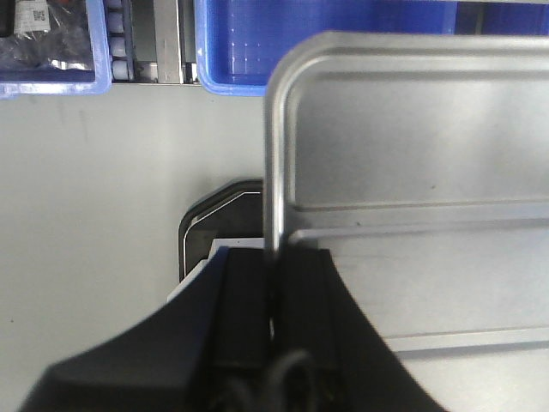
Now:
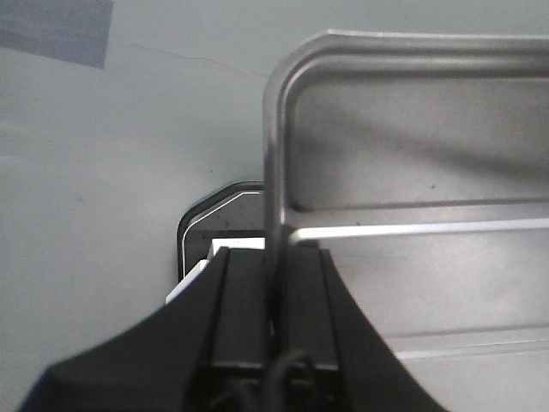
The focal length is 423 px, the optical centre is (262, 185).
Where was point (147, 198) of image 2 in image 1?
[149, 198]
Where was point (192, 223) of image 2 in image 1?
[193, 223]
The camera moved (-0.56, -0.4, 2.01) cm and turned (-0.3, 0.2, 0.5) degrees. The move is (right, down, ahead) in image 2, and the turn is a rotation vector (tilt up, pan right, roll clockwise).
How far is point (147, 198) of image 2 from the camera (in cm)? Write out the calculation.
Match in image 1: (149, 198)
Lens distortion: small
Corrected for the turn = (149, 198) rotated by (0.3, -0.2, -0.5) degrees = (148, 197)
Disparity in x = 148 - 147 = 1 px, too small to triangulate
Estimated depth ≈ 95.2 cm
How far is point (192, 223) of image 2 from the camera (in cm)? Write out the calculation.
Match in image 1: (193, 223)
Lens distortion: small
Corrected for the turn = (193, 223) rotated by (0.3, -0.2, -0.5) degrees = (192, 221)
Disparity in y = 221 - 223 = -2 px, too small to triangulate
Estimated depth ≈ 81.6 cm
